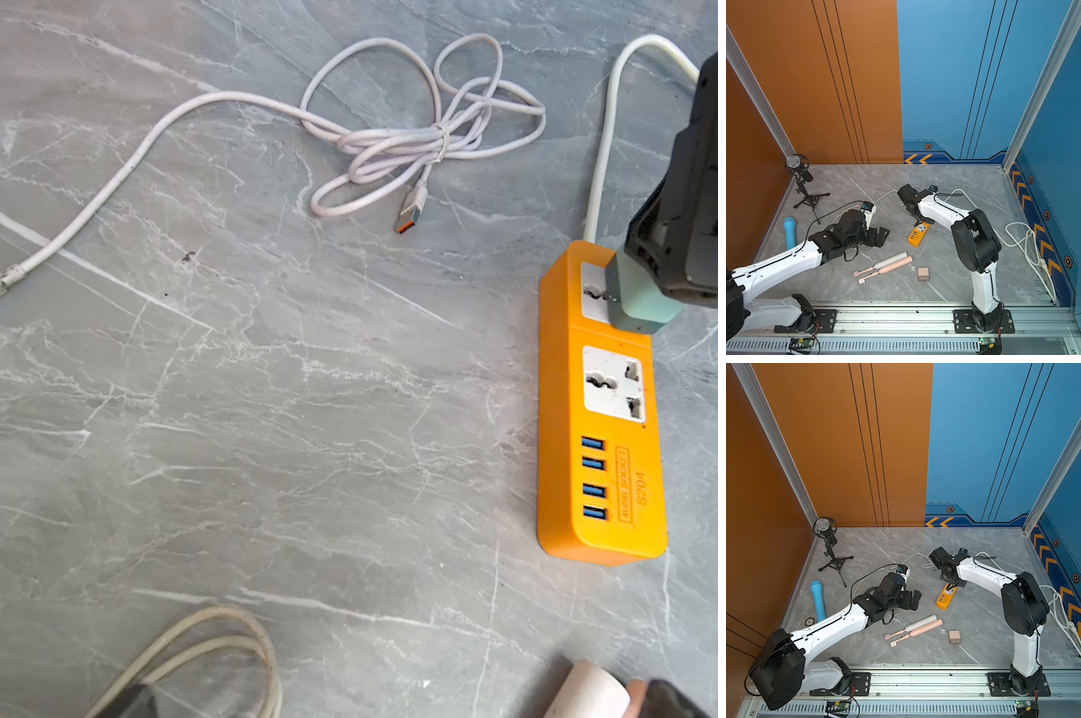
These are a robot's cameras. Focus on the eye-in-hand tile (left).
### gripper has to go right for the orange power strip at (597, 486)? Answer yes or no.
yes

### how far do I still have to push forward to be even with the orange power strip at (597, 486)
5.1 inches

